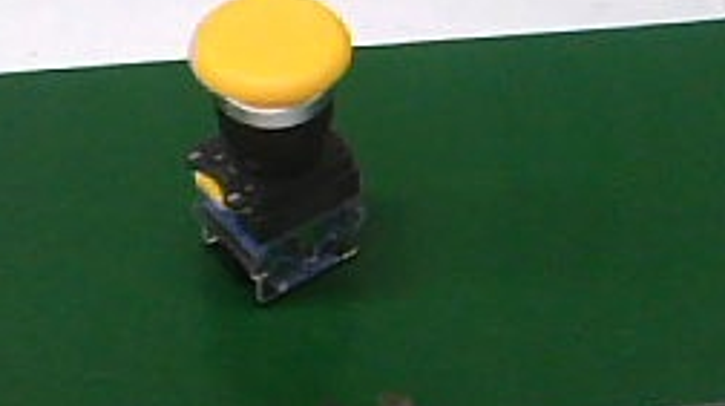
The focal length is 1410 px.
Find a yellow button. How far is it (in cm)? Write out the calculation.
Location: (266, 50)
Edges: (191, 50), (349, 50)
Size in the image = 349 - 191 = 158 px
Actual size ~ 3.6 cm
Depth = focal length * actual size / size in the image = 1410 * 3.6 / 158 = 32.1 cm
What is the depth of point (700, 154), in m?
0.41
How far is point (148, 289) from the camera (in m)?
0.37
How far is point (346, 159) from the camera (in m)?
0.35
